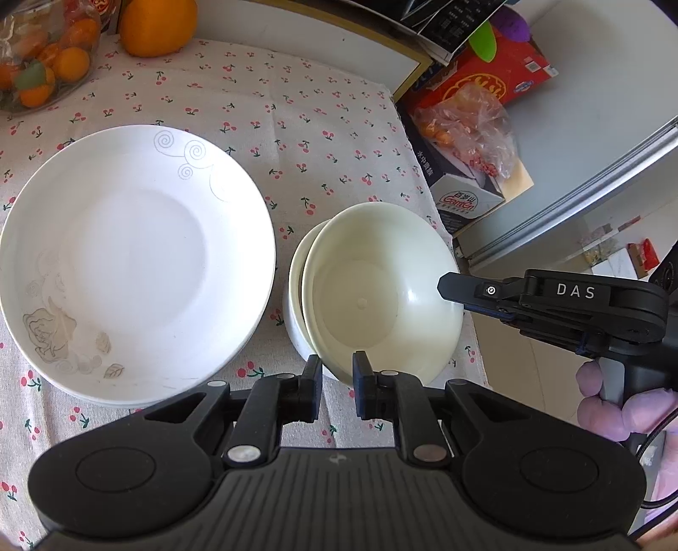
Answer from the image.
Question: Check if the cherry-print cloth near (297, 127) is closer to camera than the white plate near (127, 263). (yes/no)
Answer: No

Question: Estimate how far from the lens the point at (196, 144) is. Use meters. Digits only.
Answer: 0.176

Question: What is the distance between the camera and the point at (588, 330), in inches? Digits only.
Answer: 4.8

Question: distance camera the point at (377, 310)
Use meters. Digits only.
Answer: 0.196

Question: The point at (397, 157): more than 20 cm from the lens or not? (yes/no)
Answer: Yes

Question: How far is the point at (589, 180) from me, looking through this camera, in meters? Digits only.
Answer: 0.497

